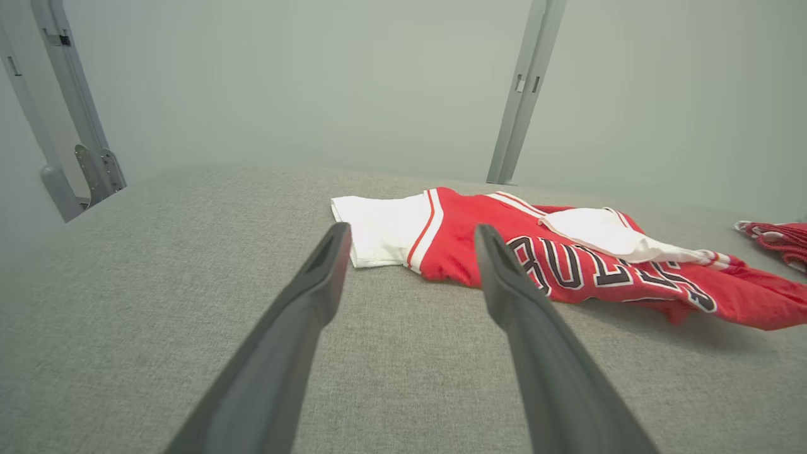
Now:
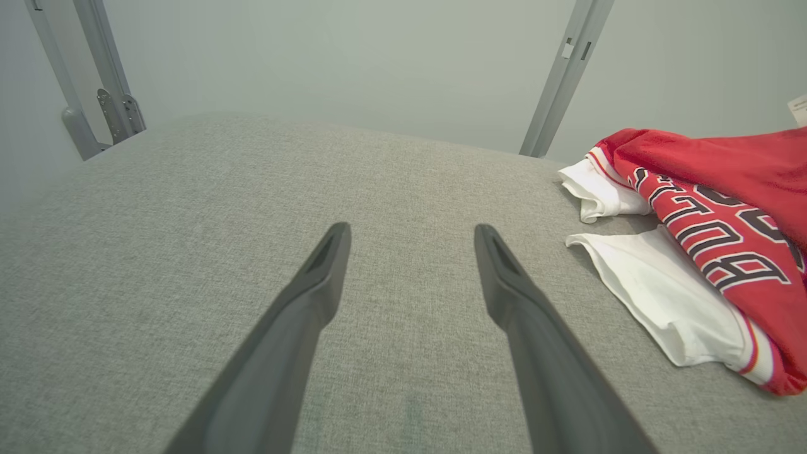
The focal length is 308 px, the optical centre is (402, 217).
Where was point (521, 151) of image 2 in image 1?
[487, 179]
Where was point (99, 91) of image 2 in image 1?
[77, 146]
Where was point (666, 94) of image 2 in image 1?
[610, 117]
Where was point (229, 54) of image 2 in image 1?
[207, 106]
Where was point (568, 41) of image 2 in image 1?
[519, 77]
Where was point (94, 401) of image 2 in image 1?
[102, 439]
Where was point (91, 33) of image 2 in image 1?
[70, 93]
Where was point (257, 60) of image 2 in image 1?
[234, 111]
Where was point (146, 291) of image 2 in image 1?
[142, 337]
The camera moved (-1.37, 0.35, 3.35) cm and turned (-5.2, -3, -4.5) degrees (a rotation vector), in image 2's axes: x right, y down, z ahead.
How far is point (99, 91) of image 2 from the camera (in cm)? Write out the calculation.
In image 1: (77, 146)
Lens distortion: too large to triangulate
Depth ≈ 67.6 cm
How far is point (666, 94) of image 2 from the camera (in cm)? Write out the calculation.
In image 1: (610, 117)
Lens distortion: too large to triangulate
Depth ≈ 64.5 cm
